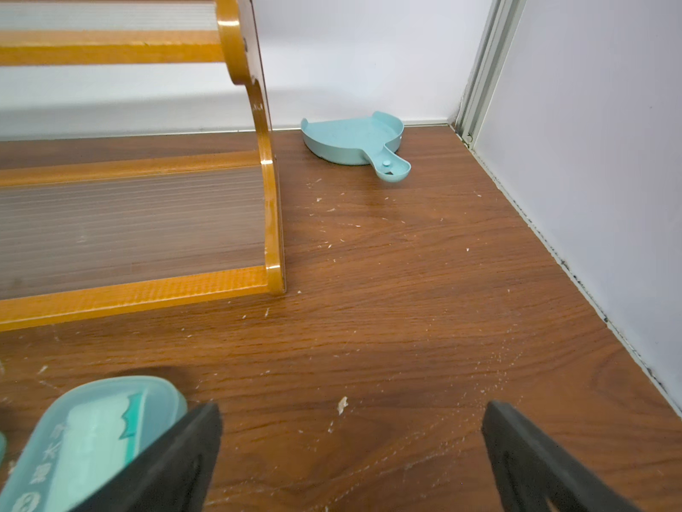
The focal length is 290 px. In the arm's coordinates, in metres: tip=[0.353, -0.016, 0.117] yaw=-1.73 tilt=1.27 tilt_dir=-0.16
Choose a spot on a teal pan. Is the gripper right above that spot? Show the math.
Teal pan: at (360, 134)
Spot straight below the gripper: (338, 485)
Gap right in the picture ≈ 0.028 m
Gap up in the picture ≈ 0.377 m
Picture right, in the arm's axes = (cos(yaw), sin(yaw)) = (cos(-1.73), sin(-1.73)) = (-0.159, -0.987)
Picture up, in the arm's axes = (-sin(yaw), cos(yaw)) = (0.987, -0.159)
Move = gap right × picture right + gap up × picture up = 0.028 × (-0.159, -0.987) + 0.377 × (0.987, -0.159) = (0.368, -0.088) m
New position = tip + move = (0.353, -0.016) + (0.368, -0.088) = (0.721, -0.104) m
Distance to move = √(0.368² + (-0.088)²) = 0.378 m
Lined up (within 0.02 m)? 0.378 ≥ 0.02, so no
